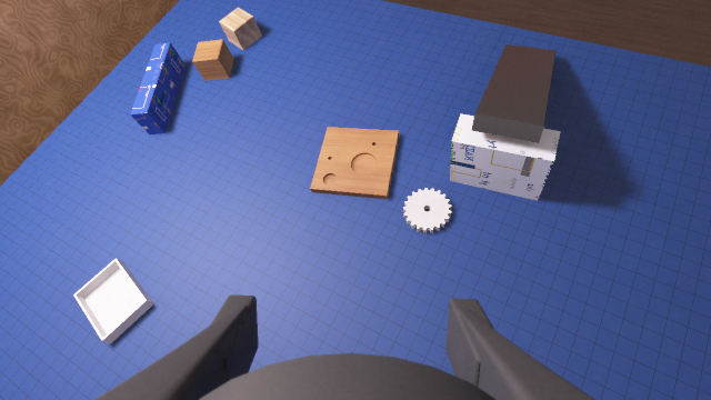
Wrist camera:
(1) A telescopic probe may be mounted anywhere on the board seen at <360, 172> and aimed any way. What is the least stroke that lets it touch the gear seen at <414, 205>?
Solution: 2.0 centimetres
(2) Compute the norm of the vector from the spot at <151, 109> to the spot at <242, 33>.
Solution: 16.2 centimetres
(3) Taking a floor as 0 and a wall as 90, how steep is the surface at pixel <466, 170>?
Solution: 90°
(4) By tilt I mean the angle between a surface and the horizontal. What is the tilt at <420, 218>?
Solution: 0°
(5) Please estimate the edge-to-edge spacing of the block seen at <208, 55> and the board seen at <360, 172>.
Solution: 17.7 centimetres
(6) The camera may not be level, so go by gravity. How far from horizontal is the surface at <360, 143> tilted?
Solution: 0°
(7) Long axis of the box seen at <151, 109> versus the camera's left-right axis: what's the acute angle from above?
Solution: 89°
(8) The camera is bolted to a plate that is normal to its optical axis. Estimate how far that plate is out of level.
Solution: 30°
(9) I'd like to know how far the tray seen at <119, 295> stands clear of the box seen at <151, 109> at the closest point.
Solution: 17.5 centimetres
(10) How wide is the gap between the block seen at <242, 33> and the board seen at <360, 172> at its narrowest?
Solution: 20.3 centimetres
